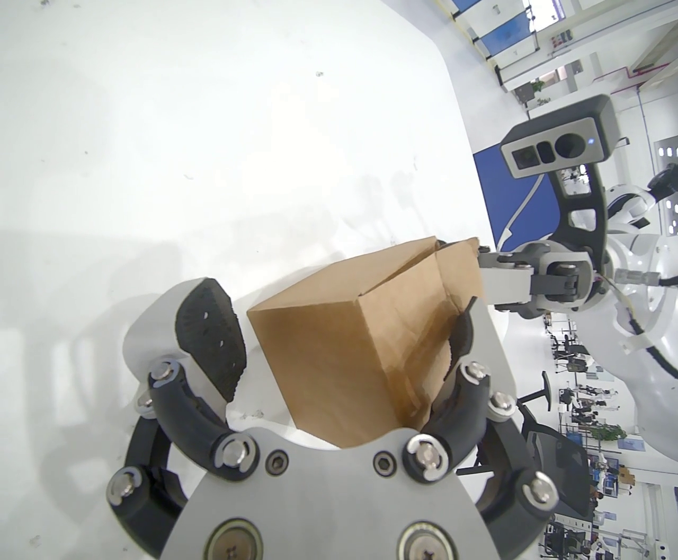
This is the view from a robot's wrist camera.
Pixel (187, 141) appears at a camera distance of 130 mm.
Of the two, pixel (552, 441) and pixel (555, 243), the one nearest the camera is pixel (555, 243).
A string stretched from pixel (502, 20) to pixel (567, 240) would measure 5977 mm.
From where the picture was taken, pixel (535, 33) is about 3959 mm away.
